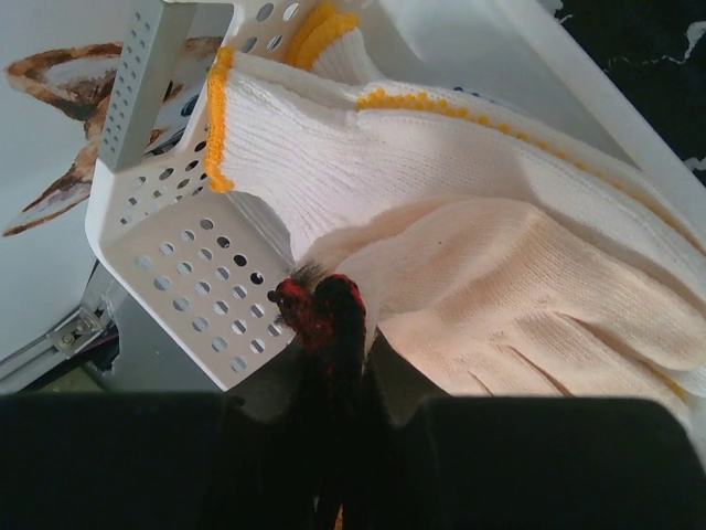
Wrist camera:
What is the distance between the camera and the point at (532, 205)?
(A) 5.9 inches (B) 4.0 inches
A

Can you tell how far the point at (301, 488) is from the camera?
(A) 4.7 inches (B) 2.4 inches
B

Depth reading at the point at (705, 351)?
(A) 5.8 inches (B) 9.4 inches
A

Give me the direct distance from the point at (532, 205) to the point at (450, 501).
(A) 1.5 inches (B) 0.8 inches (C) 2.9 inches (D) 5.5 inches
D

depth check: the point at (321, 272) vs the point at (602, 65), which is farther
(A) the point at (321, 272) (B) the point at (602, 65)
B

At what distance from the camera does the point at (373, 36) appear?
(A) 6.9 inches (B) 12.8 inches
A

